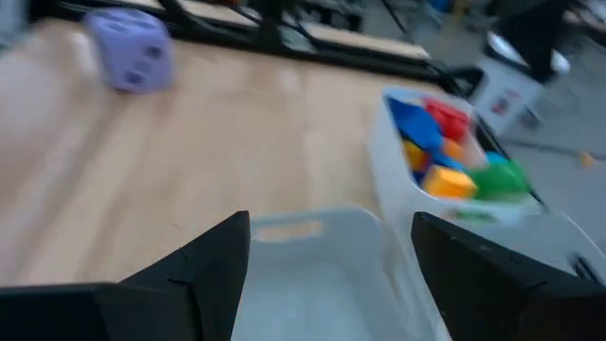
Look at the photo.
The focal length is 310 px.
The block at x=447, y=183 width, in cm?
2.6 cm
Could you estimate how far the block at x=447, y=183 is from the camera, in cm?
28.0 cm
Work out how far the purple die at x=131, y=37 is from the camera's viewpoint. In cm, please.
36.7 cm
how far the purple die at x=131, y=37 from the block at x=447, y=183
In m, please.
0.393 m
